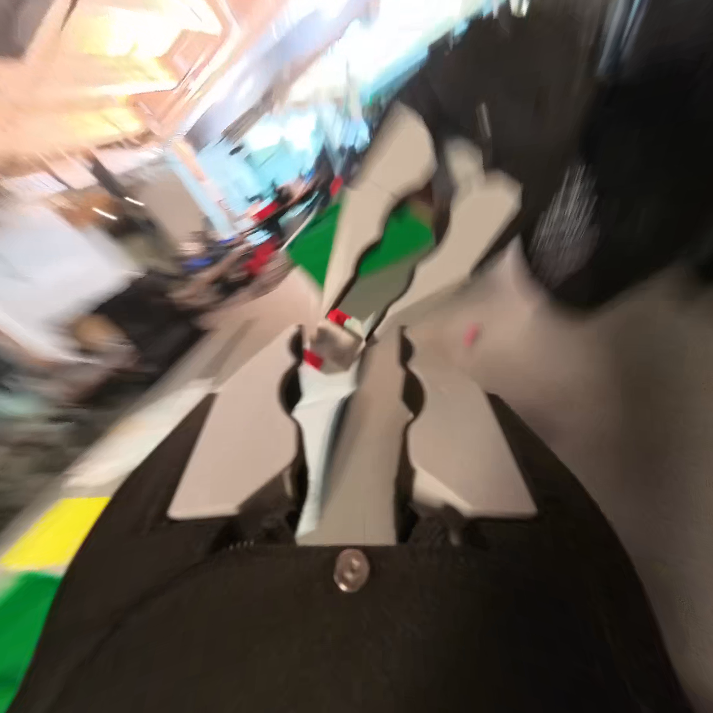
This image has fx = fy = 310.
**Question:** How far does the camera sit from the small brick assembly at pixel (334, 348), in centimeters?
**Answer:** approximately 15.2 cm

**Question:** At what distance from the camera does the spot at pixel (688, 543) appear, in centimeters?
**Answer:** approximately 12.0 cm

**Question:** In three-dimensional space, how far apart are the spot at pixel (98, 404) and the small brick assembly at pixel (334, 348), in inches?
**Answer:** approximately 150.9 in

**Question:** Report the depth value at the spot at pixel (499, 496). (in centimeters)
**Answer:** approximately 6.5 cm

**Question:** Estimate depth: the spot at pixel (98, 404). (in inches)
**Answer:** approximately 118.6 in

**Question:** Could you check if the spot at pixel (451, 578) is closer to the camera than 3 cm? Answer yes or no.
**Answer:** no

